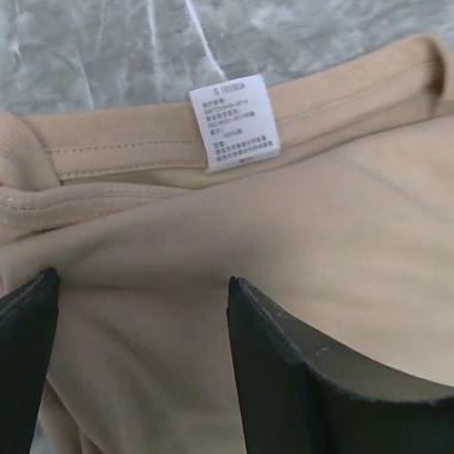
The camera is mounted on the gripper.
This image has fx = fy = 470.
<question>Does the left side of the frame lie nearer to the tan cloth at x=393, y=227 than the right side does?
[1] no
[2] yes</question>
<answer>1</answer>
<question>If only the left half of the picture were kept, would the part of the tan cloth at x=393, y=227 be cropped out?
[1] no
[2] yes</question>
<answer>2</answer>
